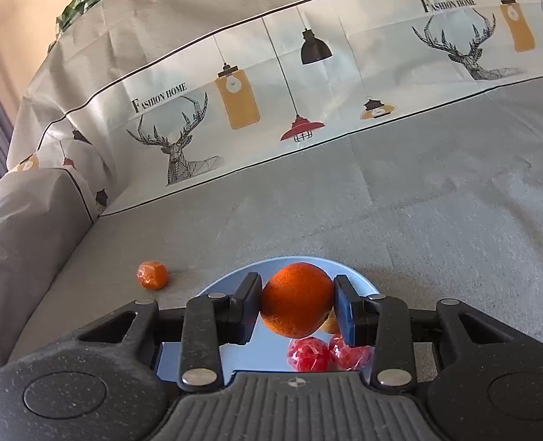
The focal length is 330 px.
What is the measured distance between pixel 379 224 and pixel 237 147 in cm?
35.5

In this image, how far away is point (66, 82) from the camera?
1.974ft

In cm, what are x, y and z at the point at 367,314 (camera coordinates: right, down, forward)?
(2.9, 2.9, 9.6)

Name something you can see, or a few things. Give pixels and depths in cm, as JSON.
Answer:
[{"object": "plate", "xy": [222, 283], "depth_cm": 27.8}, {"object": "held orange", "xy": [298, 299], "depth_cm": 12.5}, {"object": "loose wrapped orange", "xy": [152, 274], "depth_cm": 37.4}]

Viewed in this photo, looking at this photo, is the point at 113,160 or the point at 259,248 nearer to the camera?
the point at 259,248

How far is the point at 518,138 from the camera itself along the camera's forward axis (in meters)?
0.332

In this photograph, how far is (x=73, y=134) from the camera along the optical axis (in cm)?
63.0

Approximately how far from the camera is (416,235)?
0.980ft

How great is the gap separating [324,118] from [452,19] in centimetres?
33.2

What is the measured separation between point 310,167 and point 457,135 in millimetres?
216

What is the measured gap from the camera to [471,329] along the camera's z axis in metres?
0.075

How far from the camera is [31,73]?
2.465 feet

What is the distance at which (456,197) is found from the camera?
31.0 centimetres

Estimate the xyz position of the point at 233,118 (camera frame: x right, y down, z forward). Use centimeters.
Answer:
(-7.4, -19.5, 61.3)

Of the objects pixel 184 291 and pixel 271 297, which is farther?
pixel 184 291

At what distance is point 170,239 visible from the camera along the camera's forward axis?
0.462 meters

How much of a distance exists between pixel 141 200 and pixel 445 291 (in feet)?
1.798

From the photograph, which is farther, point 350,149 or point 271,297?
point 350,149
